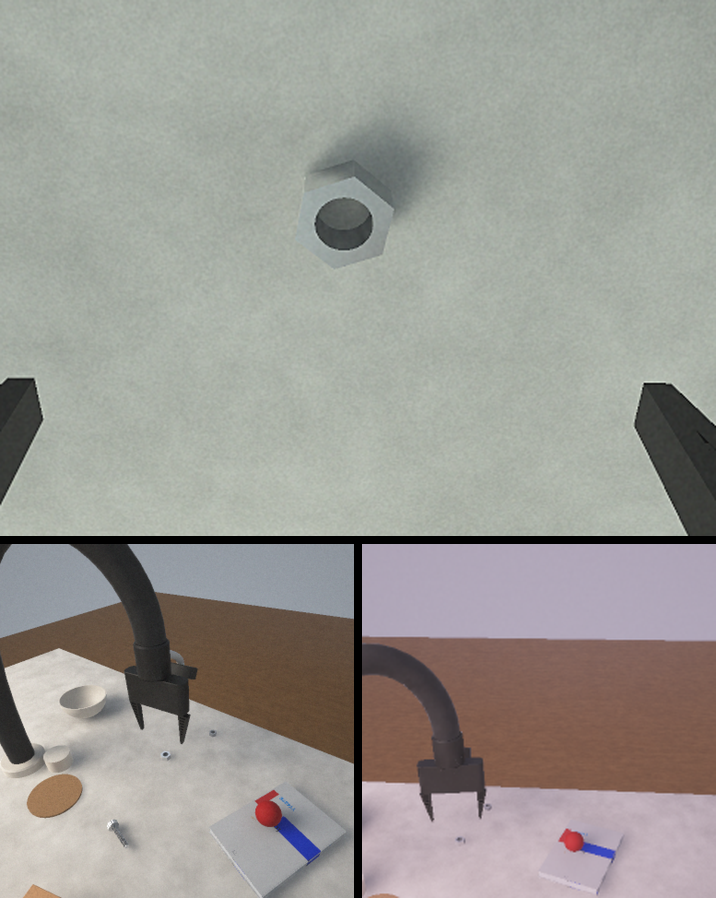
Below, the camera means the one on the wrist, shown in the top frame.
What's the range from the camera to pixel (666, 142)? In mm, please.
168

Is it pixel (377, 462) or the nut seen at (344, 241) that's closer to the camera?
nut seen at (344, 241)

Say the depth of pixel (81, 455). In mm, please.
207

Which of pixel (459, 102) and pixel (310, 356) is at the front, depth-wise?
pixel (459, 102)

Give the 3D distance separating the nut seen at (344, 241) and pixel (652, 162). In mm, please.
69

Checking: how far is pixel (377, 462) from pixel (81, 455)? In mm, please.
80

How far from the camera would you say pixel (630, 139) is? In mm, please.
167

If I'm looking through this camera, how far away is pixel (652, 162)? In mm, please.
170

